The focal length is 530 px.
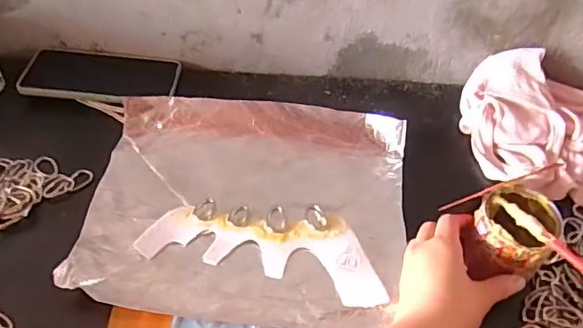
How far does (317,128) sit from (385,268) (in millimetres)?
172

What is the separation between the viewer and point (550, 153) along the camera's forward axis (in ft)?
1.82

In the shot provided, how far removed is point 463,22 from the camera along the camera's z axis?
0.59 meters

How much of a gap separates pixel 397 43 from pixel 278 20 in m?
0.14

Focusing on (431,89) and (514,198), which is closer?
(514,198)

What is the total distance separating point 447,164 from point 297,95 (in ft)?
0.61

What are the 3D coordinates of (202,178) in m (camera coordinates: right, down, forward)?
(-0.089, 0.015, 0.535)

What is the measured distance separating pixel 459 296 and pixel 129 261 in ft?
0.91

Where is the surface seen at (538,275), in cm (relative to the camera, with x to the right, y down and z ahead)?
(22.0, 9.9, 46.6)

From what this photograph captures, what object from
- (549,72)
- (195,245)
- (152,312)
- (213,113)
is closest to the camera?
(152,312)

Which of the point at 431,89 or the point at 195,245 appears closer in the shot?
the point at 195,245

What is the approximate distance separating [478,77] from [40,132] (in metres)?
0.50

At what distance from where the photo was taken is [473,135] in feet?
1.87

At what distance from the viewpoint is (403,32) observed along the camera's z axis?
60.1 centimetres

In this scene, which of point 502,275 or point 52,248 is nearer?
point 502,275

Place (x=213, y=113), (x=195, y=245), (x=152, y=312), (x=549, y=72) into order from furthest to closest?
(x=549, y=72) > (x=213, y=113) > (x=195, y=245) > (x=152, y=312)

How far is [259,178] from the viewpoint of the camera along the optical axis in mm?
542

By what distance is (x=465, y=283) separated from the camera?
40.2 cm

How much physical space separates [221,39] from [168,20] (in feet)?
0.20

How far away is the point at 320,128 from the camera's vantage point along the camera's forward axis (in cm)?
56.6

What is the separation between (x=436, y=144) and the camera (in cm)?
57.1

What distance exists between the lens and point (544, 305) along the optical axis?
0.45 m

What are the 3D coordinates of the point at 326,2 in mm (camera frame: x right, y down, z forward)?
(38, -175, 576)
